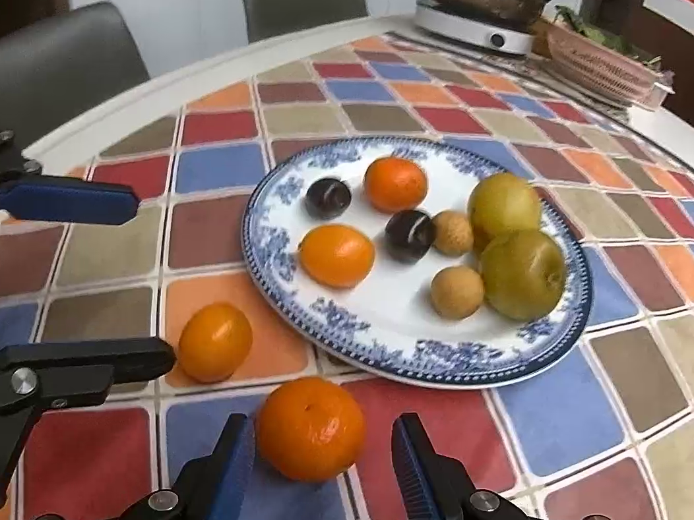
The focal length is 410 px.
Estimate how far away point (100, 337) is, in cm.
18.8
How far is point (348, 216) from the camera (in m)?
0.25
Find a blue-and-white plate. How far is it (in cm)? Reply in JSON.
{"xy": [384, 326], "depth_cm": 19.1}
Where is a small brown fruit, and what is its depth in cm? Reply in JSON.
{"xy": [454, 240], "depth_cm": 21.8}
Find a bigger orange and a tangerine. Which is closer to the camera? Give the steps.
Bigger orange: at (311, 424), depth ~ 13.5 cm
Tangerine: at (395, 183), depth ~ 23.0 cm
Comparison: 13.5 < 23.0
Closer: bigger orange
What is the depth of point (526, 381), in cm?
18.3
